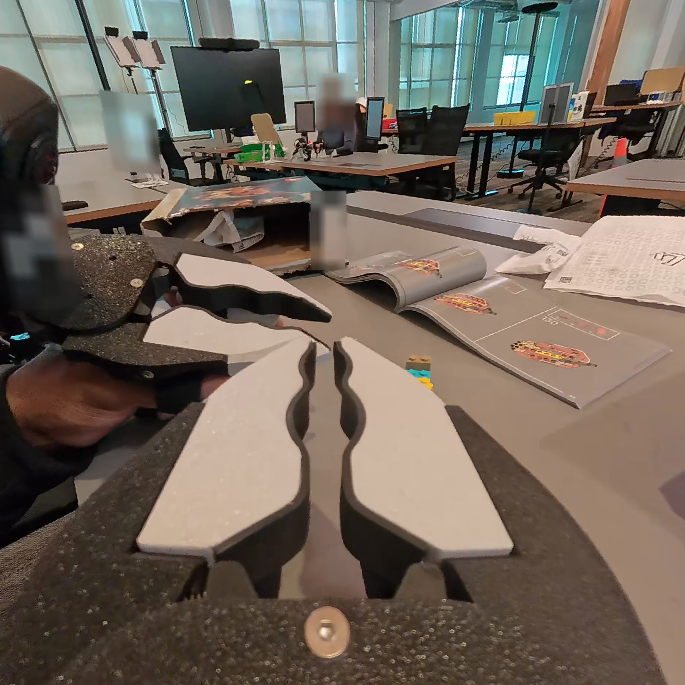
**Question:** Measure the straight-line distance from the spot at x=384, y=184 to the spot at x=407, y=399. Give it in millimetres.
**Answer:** Straight line: 2812 mm.

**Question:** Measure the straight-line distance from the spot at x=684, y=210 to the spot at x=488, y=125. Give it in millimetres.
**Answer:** Straight line: 3362 mm.

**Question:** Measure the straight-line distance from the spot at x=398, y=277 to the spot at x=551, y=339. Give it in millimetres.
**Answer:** Straight line: 151 mm.

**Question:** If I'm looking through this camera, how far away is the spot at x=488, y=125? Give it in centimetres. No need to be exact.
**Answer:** The depth is 434 cm.

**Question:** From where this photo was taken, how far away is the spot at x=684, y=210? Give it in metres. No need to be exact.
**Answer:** The camera is 1.53 m from the spot at x=684, y=210.

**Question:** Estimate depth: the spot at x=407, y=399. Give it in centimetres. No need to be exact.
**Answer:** Maybe 10 cm.

